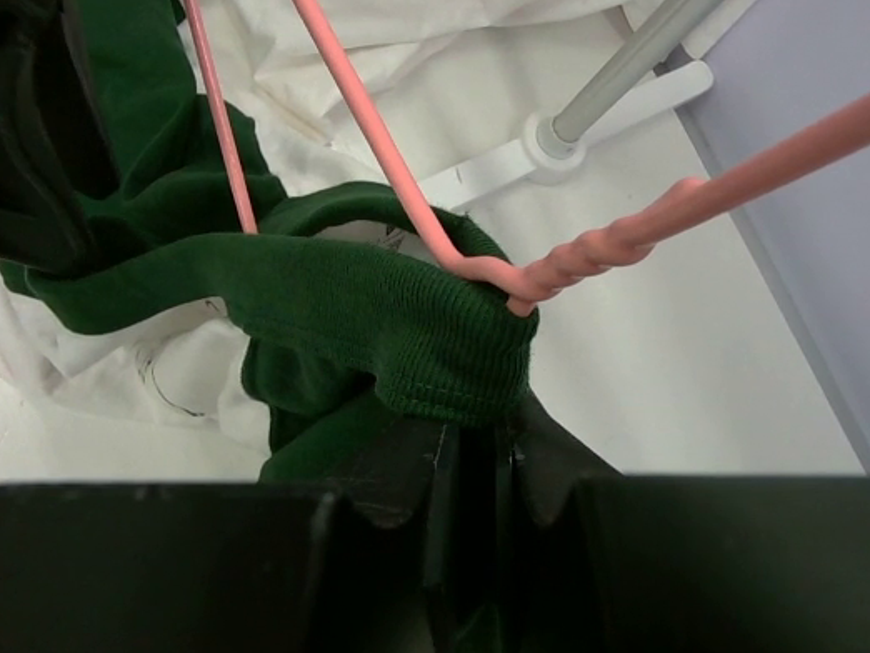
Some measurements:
The side of the gripper that the green ribbed collar at pixel (x=384, y=320) is on is the left.
